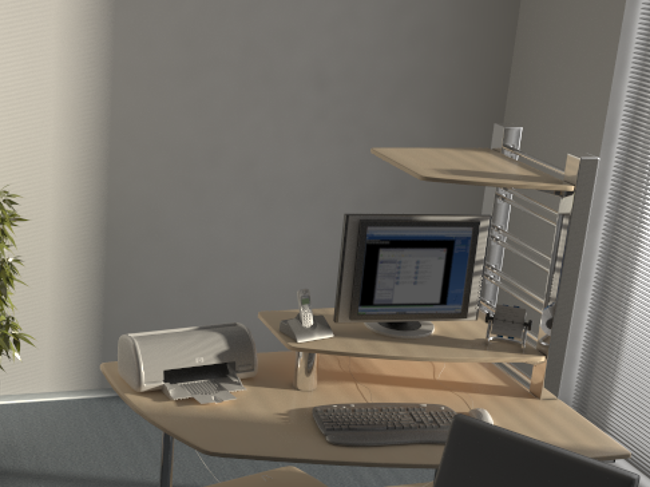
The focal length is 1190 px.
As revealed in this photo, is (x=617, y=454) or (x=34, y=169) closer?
(x=617, y=454)

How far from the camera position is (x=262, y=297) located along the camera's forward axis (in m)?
5.64

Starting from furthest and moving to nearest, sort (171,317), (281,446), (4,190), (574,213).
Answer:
1. (171,317)
2. (4,190)
3. (574,213)
4. (281,446)

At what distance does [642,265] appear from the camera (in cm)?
501

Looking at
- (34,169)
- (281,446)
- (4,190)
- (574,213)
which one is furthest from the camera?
(34,169)

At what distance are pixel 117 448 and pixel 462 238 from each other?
1.86 meters

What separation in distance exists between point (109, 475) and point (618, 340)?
2.24 meters

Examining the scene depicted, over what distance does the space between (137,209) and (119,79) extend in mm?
586

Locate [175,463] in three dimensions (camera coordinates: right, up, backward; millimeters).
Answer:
(-621, -916, -4884)

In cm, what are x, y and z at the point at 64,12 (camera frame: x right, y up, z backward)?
(-108, 95, -490)

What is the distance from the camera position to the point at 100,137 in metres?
5.11

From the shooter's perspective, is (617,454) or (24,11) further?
(24,11)

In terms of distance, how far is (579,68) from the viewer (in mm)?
5266

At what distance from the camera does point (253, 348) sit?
155 inches

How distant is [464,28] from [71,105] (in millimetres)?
1875

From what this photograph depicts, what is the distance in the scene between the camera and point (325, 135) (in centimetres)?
551

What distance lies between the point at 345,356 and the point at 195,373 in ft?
2.01

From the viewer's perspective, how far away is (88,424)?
16.9ft

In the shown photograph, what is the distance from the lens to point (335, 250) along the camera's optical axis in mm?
5711

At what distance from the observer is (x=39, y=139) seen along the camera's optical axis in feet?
16.4

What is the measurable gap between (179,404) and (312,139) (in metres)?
2.08

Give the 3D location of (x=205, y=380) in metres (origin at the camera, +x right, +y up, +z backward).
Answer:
(-0.40, -0.45, -3.89)
